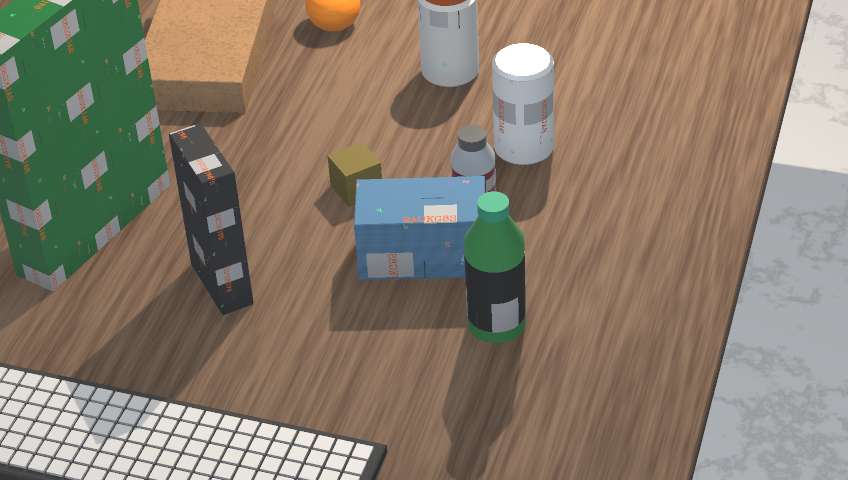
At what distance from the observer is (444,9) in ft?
6.893

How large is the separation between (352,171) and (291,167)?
0.105 m

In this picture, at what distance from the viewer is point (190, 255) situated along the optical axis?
6.419 ft

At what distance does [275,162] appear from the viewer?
209.0 centimetres

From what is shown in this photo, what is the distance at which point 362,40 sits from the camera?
2.255 metres

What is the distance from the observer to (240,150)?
6.918ft

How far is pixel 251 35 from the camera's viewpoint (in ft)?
7.206

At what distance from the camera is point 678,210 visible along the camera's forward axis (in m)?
1.999

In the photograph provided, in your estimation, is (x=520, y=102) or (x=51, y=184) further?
(x=520, y=102)

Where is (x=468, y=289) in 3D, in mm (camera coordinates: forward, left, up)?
(1837, -43, -48)

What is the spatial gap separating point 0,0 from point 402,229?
29.35 inches

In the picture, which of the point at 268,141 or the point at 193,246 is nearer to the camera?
the point at 193,246

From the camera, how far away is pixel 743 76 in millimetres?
2168

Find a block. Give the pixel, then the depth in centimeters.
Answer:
(352, 170), 200.6 centimeters

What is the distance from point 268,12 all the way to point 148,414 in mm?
654

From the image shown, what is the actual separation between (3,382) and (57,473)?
14.2 cm

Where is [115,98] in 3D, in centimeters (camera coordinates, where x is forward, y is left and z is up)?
(192.8, 31.6, 14.5)

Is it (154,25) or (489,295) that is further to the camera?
(154,25)
